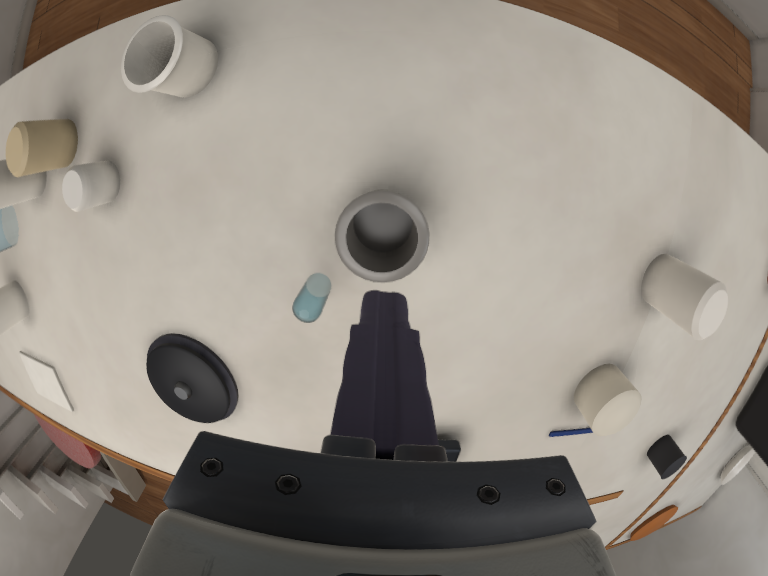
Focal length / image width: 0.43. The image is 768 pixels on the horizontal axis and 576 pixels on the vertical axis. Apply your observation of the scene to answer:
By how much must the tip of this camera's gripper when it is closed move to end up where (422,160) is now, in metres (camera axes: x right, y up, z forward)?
(0.047, 0.166, 0.212)

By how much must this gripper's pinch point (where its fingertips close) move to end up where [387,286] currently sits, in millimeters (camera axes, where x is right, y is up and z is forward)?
(5, 11, 277)

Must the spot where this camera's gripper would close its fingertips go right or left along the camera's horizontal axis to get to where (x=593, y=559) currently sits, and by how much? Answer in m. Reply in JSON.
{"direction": "right", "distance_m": 0.036}

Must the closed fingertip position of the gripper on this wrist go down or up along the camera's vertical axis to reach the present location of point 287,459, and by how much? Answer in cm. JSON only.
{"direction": "down", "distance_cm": 2.3}

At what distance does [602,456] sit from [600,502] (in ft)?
0.99

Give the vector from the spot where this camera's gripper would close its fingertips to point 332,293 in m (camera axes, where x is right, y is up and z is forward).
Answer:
(-0.071, 0.002, 0.282)

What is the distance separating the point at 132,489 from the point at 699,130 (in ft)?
11.56

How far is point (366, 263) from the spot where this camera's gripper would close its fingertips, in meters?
0.20

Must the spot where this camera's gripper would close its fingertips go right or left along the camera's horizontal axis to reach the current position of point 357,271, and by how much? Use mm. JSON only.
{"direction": "left", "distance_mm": 28}

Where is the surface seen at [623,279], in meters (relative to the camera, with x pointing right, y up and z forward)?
(0.391, 0.014, 0.436)

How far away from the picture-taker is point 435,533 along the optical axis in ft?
0.14

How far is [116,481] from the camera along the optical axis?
1.70 metres

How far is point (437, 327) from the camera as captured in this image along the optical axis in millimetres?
469

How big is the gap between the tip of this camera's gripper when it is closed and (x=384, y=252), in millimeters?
253

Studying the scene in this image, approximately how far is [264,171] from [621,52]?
1.785 ft

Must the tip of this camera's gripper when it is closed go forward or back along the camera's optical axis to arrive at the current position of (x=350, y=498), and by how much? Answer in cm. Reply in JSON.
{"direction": "back", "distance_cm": 11.9}

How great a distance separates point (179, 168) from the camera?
0.38 meters

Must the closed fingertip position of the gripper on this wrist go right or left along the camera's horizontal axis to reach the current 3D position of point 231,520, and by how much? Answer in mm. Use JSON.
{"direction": "left", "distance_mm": 25}

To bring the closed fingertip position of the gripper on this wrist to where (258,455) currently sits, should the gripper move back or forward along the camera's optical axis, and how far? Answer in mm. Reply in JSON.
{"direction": "back", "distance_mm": 114}

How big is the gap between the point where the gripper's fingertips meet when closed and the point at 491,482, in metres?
0.12
